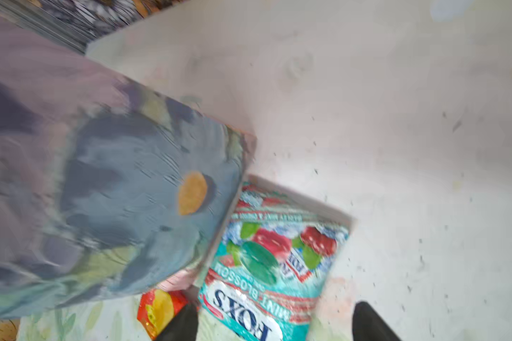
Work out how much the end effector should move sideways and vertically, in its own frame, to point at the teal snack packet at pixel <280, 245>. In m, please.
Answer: right 0.003, down 0.076
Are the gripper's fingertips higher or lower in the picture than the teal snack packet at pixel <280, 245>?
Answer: lower
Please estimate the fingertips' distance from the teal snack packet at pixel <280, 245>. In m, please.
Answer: 0.143
